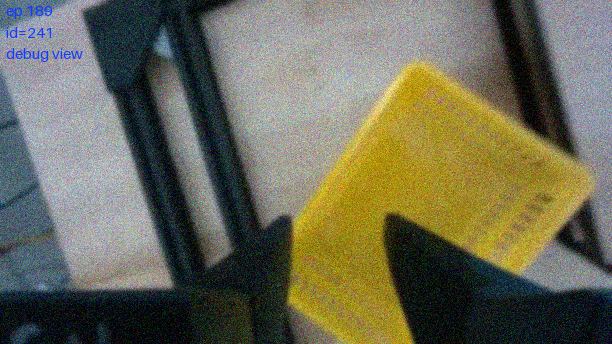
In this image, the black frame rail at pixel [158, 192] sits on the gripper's left.
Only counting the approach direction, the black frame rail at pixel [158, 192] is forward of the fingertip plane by 117 mm.
